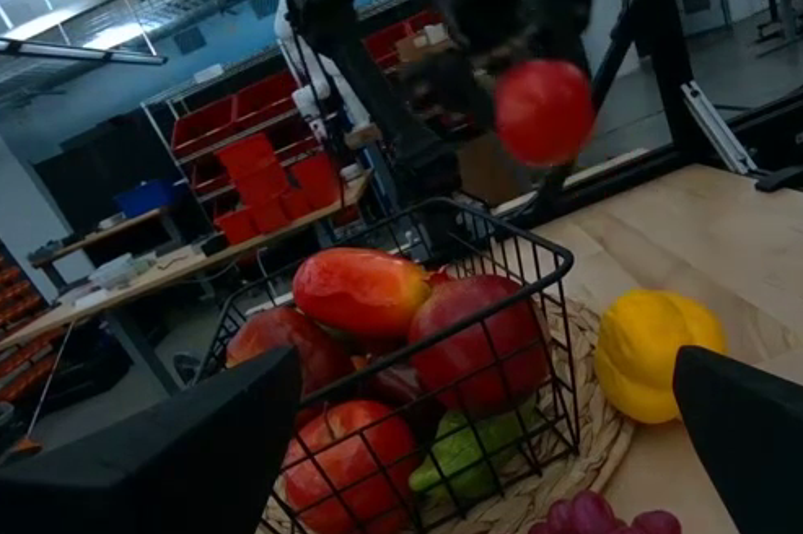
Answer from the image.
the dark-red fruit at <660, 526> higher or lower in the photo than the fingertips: lower
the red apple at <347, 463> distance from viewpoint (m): 0.284
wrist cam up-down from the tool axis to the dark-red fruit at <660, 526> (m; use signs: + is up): -0.126
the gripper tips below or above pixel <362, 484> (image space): above
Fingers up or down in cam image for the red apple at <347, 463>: down
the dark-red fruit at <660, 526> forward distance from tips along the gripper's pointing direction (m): 0.086
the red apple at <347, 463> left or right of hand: left
